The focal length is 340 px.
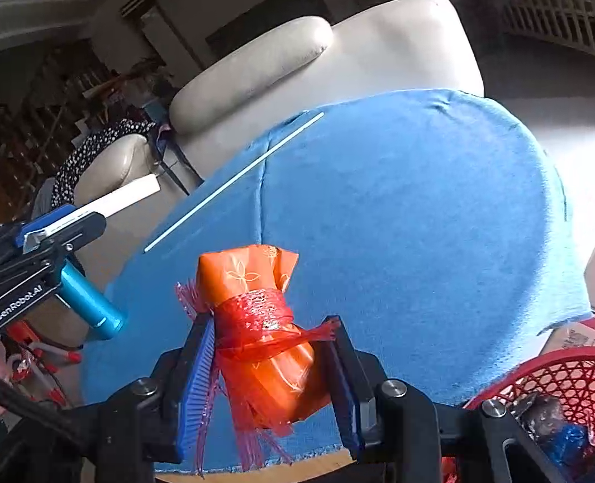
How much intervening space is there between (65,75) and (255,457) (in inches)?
183.30

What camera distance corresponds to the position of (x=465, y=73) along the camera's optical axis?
0.795m

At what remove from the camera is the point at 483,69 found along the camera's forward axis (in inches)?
76.61

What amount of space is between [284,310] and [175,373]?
43mm

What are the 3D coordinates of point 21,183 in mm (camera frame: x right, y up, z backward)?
(-2361, 486, -2224)

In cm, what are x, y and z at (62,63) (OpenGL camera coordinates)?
(-292.2, 226.8, -315.8)

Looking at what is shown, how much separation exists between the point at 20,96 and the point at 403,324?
4.934 m

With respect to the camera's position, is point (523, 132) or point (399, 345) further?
point (523, 132)

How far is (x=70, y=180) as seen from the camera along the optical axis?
994 mm

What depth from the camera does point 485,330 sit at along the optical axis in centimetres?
24.2

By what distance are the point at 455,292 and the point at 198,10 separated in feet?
16.119

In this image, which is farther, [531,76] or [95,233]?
[531,76]

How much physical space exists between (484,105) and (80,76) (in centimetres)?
463.7

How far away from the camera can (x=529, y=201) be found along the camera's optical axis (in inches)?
11.89

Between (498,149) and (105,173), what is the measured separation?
3.599 ft

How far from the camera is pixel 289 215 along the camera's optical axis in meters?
0.544

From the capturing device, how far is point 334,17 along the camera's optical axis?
12.737 ft

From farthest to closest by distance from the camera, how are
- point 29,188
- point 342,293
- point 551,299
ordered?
1. point 29,188
2. point 342,293
3. point 551,299

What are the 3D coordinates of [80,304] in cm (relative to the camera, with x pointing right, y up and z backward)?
(-38.0, -11.6, -51.2)

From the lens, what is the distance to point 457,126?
1.564ft

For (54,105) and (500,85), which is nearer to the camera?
(500,85)

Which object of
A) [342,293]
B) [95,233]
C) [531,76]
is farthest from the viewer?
[531,76]

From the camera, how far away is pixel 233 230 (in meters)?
0.609
